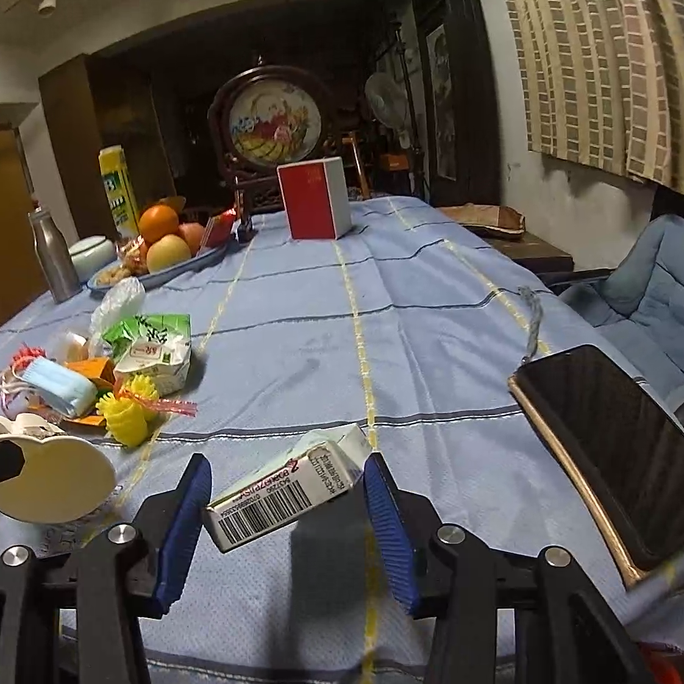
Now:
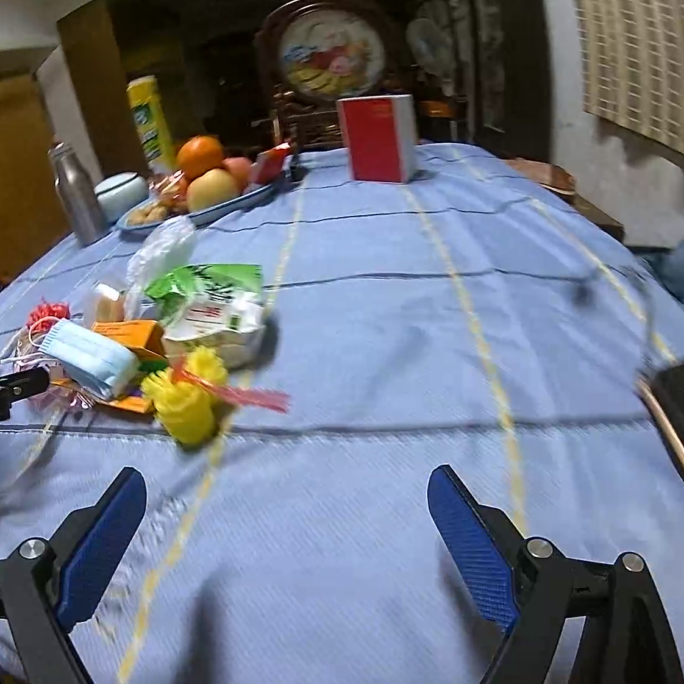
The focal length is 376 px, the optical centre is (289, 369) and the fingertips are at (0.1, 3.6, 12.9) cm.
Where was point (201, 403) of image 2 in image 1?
[137, 414]
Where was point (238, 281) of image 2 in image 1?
[171, 327]
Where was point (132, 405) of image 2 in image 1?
[90, 421]
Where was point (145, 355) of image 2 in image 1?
[101, 383]
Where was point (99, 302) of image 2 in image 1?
[69, 347]
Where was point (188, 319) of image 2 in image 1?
[132, 356]
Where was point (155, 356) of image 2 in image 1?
[108, 384]
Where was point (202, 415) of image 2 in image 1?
[138, 424]
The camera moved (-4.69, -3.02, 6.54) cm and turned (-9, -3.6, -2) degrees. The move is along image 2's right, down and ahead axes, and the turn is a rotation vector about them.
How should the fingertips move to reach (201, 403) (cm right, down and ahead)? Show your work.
Match in image 1: (137, 414)
Lens distortion: small
Without the rotation = (137, 414) rotated by (9, 3.6, 2) degrees = (164, 350)
Shift in y = 350 − 403 = -53 px
Pixels from centre = 350 − 369 = -19 px
Depth = (focal length × move down − pixels from centre × move ahead) ÷ shift = (376 × (-3.02) − (-19) × 6.54) ÷ (-53) = (-1135.52 − (-124.26)) ÷ (-53) = -1011.26 ÷ (-53) = 19.1 cm
Right of the camera = (x − centre x) × depth ÷ focal length = (201 − 289) × 19.1 ÷ 376 = -4.5 cm
Down from the camera = (y − centre y) × depth ÷ focal length = (403 − 369) × 19.1 ÷ 376 = 1.7 cm
Offset = (right, down, depth) − fingertips = (-4.5, 1.7, 19.1) − (0.1, 3.6, 12.9) = (-4.6, -1.9, 6.2) cm
Is that point where the fingertips would close? no
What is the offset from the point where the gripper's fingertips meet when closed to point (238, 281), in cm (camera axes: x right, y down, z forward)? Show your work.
Match in image 1: (171, 327)
Lens distortion: too large to triangulate
Depth by eye ≈ 25.2 cm
Right of the camera = (x − centre x) × depth ÷ focal length = (238 − 289) × 25.2 ÷ 376 = -3.4 cm
Down from the camera = (y − centre y) × depth ÷ focal length = (281 − 369) × 25.2 ÷ 376 = -5.9 cm
Offset = (right, down, depth) − fingertips = (-3.4, -5.9, 25.2) − (0.1, 3.6, 12.9) = (-3.5, -9.5, 12.3) cm
Is that point where the fingertips would close? no
